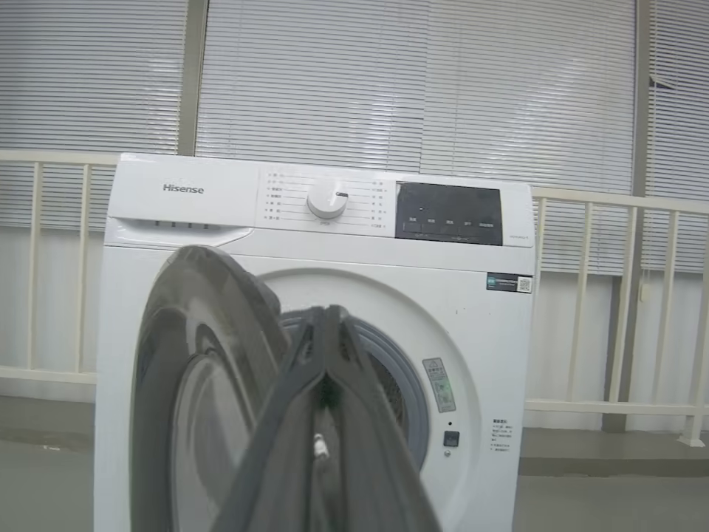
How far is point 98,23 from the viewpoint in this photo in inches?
42.25

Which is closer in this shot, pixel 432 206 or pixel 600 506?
pixel 432 206

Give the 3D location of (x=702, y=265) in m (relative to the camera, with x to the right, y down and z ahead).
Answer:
(1.227, -0.002, 1.342)

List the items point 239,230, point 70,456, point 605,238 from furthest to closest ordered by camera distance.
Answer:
1. point 605,238
2. point 70,456
3. point 239,230

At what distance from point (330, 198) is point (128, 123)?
102.4 cm

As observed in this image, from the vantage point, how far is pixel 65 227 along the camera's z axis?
1.067 m

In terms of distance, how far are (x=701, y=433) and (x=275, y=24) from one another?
209.8 centimetres

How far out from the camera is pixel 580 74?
1269 millimetres

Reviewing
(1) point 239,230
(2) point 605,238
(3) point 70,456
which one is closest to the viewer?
(1) point 239,230

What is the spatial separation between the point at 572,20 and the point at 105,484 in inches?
68.86

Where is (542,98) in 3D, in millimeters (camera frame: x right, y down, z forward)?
(633, -567, 1260)

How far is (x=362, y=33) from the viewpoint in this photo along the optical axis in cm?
118.1

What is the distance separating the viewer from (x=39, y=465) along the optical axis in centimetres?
93.6

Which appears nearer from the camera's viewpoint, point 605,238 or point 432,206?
point 432,206

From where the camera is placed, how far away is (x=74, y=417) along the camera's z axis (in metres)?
1.108

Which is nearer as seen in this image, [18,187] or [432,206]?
[432,206]

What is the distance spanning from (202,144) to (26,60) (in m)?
0.649

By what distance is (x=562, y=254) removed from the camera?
4.237ft

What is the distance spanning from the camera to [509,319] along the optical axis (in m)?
0.511

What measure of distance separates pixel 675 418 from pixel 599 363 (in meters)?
0.336

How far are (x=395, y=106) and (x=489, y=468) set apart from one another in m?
1.064

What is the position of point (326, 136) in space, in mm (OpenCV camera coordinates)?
(-94, -428, 1192)

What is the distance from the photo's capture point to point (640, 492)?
44.95 inches
